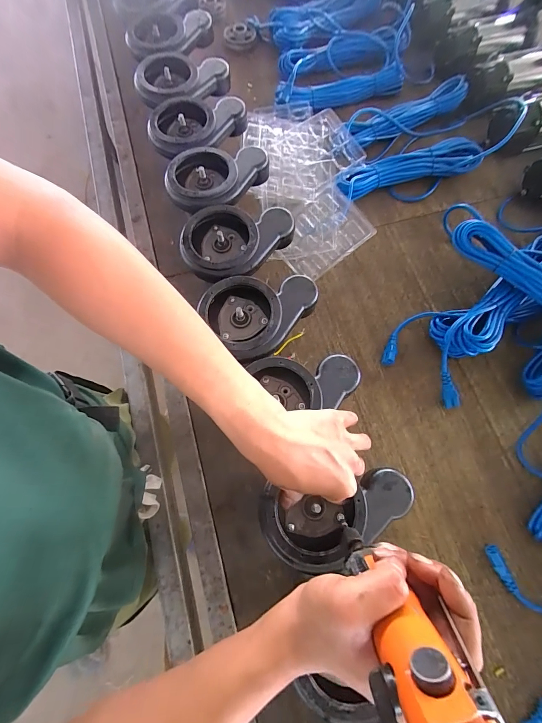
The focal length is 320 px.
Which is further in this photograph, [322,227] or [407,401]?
[322,227]

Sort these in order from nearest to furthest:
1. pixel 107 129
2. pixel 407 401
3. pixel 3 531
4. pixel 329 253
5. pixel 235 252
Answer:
pixel 3 531 → pixel 235 252 → pixel 407 401 → pixel 329 253 → pixel 107 129

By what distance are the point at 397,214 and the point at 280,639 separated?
0.79m

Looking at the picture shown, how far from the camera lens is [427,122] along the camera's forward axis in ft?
2.73

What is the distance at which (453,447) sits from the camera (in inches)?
22.21

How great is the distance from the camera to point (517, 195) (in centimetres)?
75.8

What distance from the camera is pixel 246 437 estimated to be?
272mm

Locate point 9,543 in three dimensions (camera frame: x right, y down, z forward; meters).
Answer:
(-0.195, 0.136, 0.242)

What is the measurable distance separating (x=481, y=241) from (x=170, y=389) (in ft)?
2.07

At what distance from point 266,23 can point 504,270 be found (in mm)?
919

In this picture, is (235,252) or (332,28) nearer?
(235,252)

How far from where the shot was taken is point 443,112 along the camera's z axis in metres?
0.83

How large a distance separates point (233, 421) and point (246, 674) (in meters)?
0.17

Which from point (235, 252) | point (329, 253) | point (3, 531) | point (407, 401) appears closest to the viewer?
point (3, 531)

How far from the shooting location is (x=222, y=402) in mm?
263

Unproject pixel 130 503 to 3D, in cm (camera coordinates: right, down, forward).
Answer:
(-18.1, 18.4, 41.8)

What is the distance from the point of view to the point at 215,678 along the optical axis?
230 mm

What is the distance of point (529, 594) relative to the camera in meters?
0.49

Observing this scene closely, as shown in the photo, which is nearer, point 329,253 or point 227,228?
point 227,228

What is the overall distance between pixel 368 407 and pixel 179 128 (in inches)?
23.49

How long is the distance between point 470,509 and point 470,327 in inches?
11.80

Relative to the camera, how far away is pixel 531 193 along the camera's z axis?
2.398 feet

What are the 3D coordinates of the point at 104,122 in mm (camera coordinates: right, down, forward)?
(-416, -598, 812)
